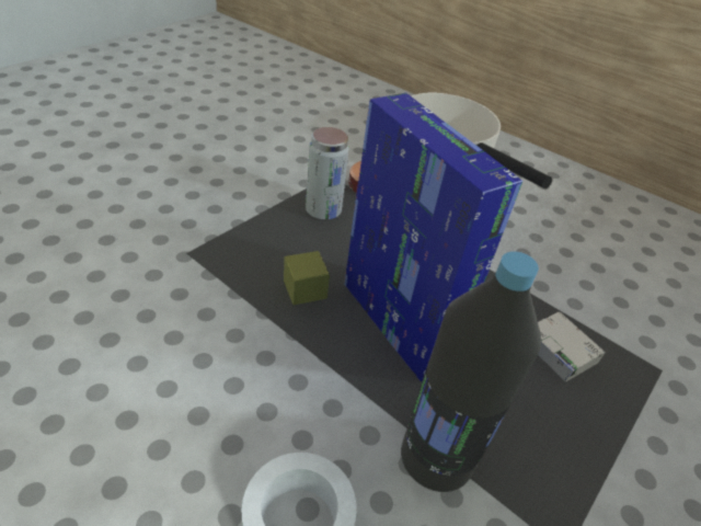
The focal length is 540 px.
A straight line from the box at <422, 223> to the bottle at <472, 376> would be 20.3 cm long.
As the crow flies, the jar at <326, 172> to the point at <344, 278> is 17.6 cm.
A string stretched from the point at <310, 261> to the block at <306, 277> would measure 3.5 cm.
